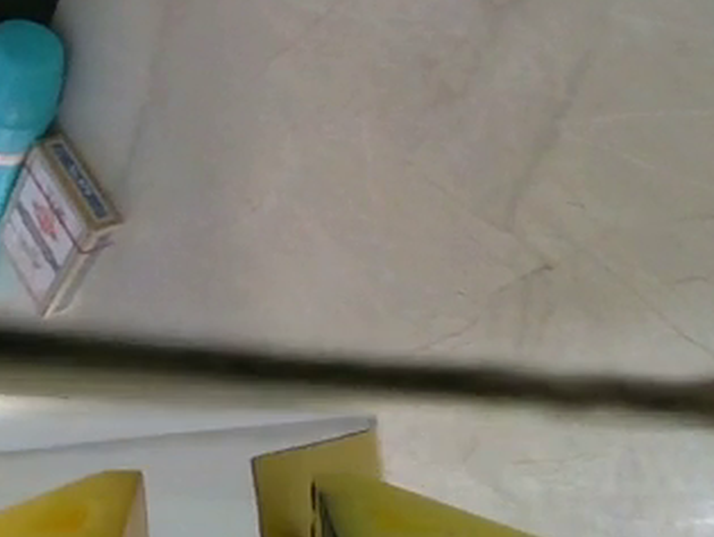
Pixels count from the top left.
Point <75, 19> sits 40.4cm from the camera.
As far as I can tell, point <357, 23> is 30.6cm from the camera.
From the camera's viewpoint, the closer of point <168, 35> and point <615, 499> is point <615, 499>.
